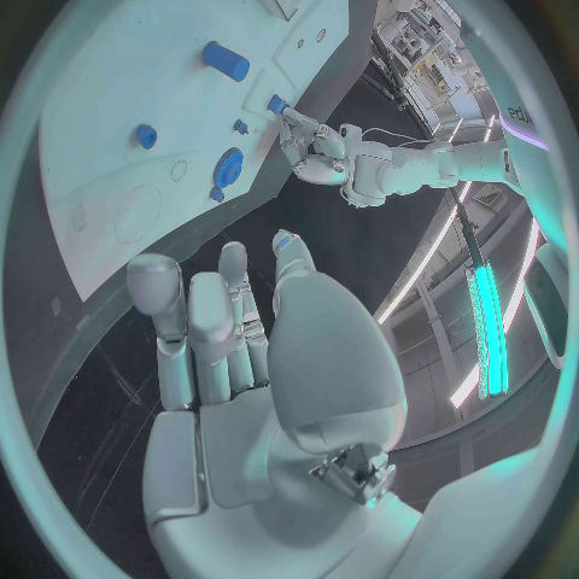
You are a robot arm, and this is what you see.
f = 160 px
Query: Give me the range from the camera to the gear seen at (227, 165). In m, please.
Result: around 0.221 meters
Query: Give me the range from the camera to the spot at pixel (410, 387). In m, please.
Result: around 2.139 meters
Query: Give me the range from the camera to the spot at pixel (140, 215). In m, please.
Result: around 0.139 meters
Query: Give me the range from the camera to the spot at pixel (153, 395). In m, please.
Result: around 0.542 meters
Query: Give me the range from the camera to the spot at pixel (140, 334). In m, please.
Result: around 0.579 meters
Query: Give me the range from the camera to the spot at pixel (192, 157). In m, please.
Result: around 0.159 meters
